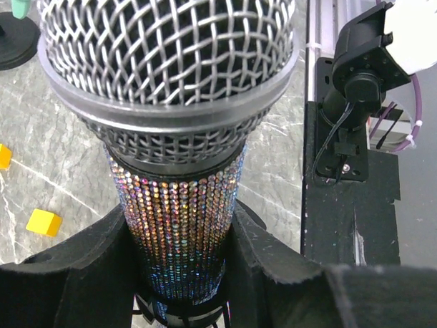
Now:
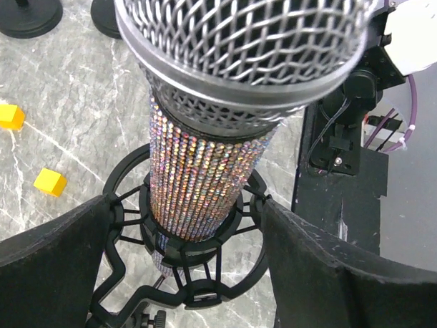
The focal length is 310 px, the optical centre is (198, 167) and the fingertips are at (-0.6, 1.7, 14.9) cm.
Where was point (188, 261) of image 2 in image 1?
[193, 327]
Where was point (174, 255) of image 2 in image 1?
[176, 323]
